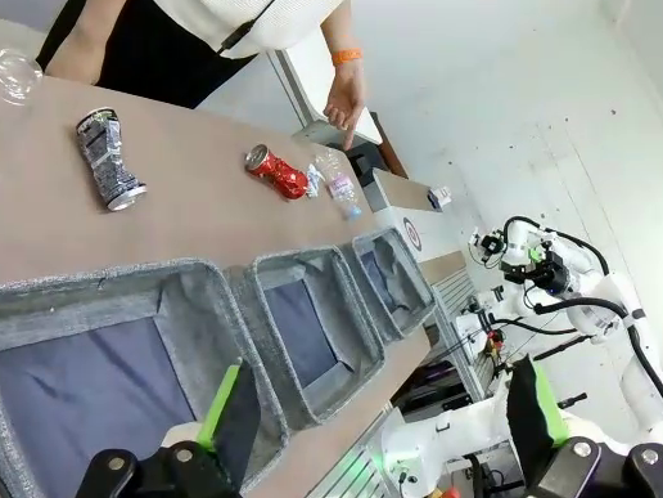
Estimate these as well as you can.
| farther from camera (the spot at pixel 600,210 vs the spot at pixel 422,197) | the spot at pixel 600,210 |
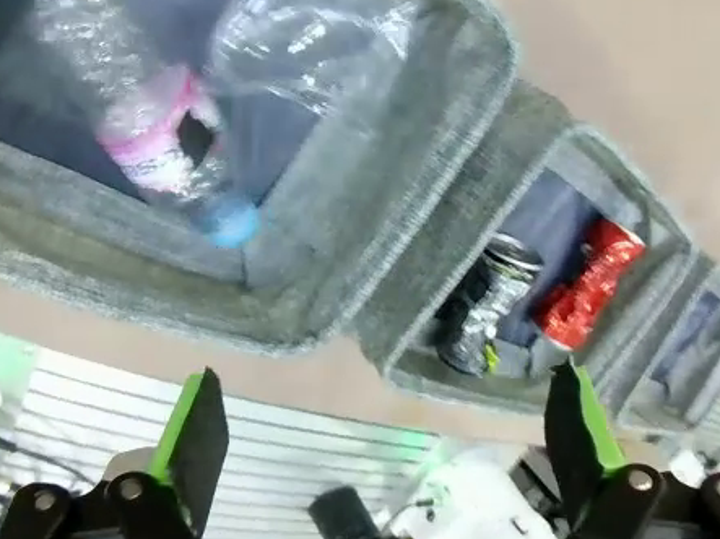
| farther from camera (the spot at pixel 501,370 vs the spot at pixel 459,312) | the spot at pixel 501,370 |
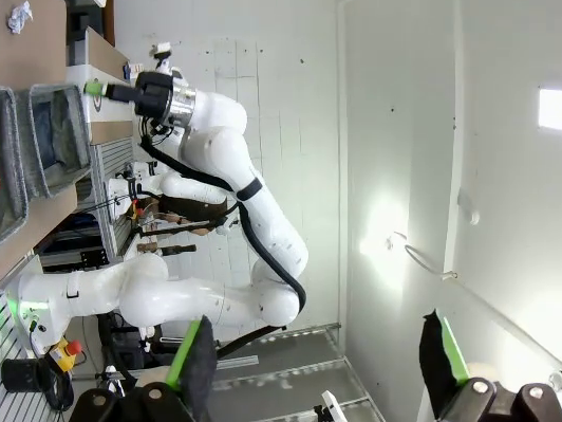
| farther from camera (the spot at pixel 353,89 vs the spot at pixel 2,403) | the spot at pixel 353,89 |
